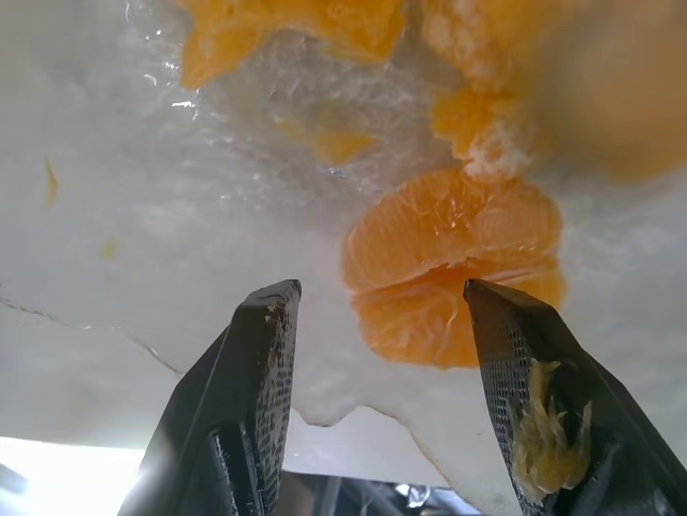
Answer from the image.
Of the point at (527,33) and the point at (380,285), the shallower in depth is the point at (527,33).
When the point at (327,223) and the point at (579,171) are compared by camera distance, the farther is the point at (327,223).
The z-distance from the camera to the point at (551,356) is 7 centimetres.
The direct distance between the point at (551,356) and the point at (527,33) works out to 6 centimetres.
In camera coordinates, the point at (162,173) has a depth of 13 centimetres.
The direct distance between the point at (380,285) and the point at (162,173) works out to 8 centimetres.
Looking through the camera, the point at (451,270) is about 11 centimetres away.
